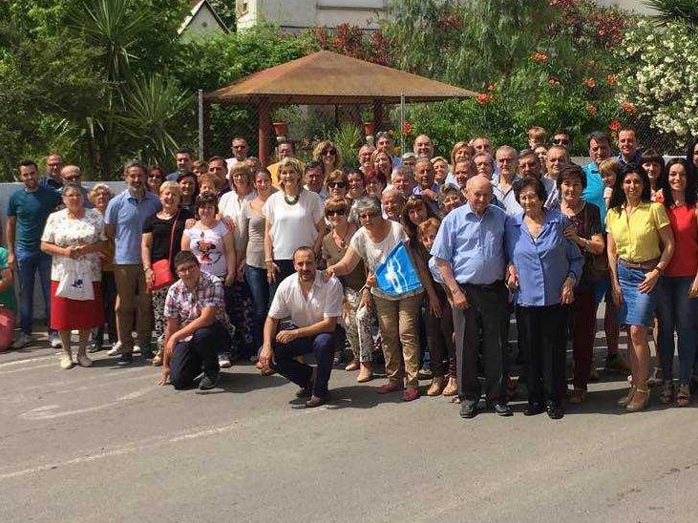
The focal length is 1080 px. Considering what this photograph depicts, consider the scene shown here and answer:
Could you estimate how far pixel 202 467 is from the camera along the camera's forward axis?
6677mm

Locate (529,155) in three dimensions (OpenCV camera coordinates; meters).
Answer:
(1.56, -0.92, 9.35)

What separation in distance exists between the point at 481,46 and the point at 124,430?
20893 millimetres

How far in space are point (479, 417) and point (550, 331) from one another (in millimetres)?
794

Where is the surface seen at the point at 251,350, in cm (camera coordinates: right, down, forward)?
(-90, 83, 1000)

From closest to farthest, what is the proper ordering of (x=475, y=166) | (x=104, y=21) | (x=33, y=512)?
(x=33, y=512) → (x=475, y=166) → (x=104, y=21)

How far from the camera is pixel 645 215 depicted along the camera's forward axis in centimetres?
771

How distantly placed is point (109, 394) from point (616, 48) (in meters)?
24.4

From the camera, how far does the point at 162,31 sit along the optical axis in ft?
71.9

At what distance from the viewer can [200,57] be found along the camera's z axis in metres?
24.0

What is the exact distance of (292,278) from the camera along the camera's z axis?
8.54 meters

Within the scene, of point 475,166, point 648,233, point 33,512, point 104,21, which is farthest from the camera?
point 104,21

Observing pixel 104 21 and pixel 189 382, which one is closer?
pixel 189 382

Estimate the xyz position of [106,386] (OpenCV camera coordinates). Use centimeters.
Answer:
(-207, 106, 918)

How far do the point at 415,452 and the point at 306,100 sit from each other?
439 inches

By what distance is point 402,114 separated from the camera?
50.7ft

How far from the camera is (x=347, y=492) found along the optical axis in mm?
6095

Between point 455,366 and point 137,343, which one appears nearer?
point 455,366

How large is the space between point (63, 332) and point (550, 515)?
5.80 metres

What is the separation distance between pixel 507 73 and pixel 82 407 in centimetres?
2030

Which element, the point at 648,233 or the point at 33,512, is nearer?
the point at 33,512

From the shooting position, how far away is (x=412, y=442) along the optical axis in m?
7.09

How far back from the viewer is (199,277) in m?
8.99
